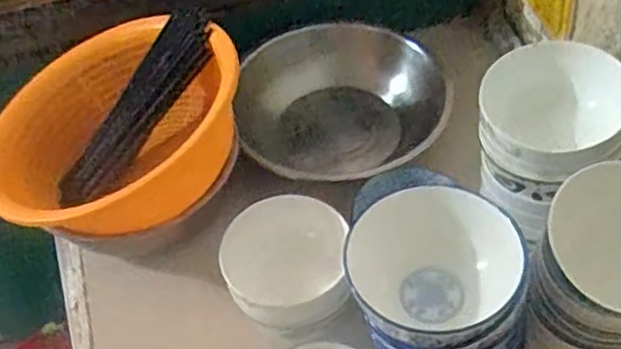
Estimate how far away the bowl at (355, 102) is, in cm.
83.2
